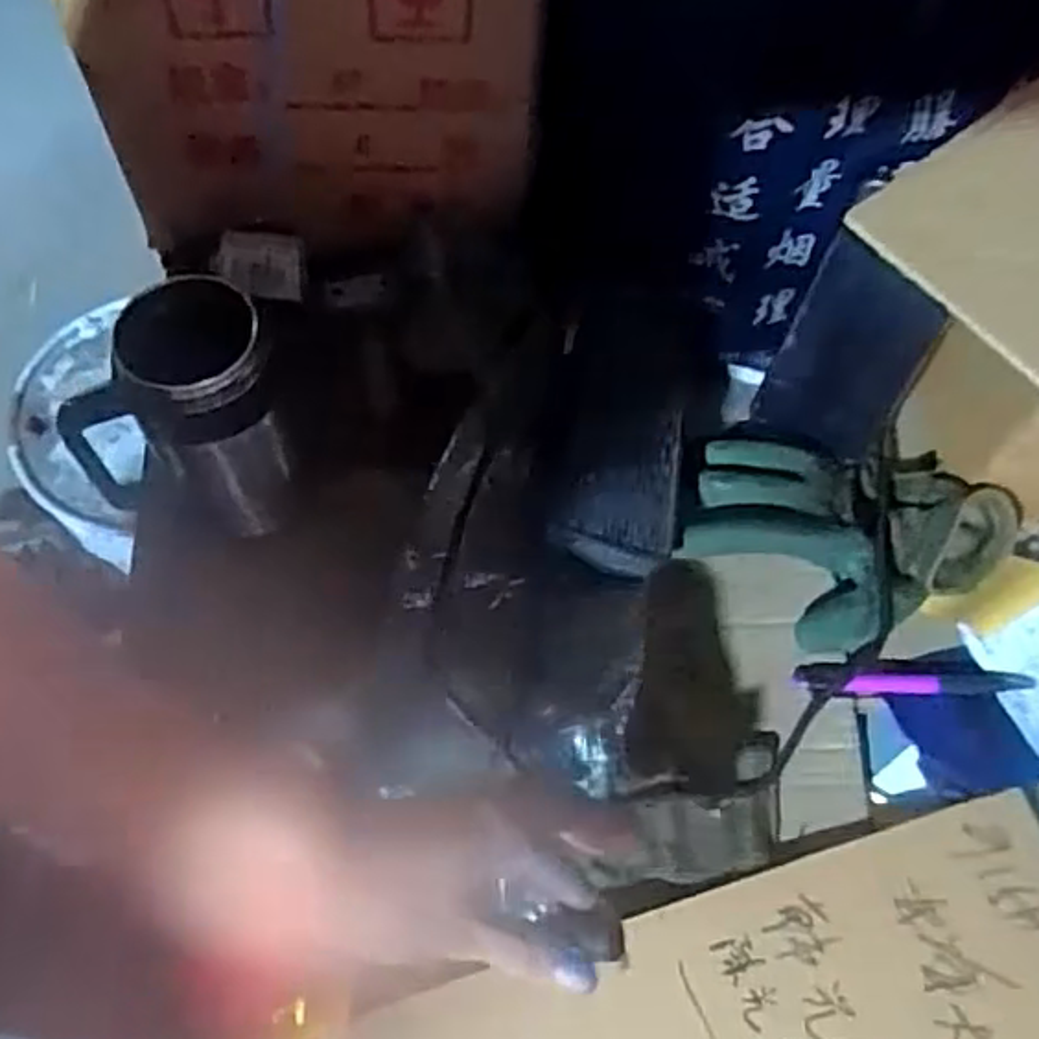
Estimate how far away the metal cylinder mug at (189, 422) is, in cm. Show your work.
Opposite edges: (225, 281), (225, 528)
True span ≈ 13.7 cm
Span in pixels = 528 - 281 = 247 px
Focal length ≈ 1070 px
Distance from the camera = focal length × true span / span in pixels = 1070 × 13.7 / 247 = 59.3 cm
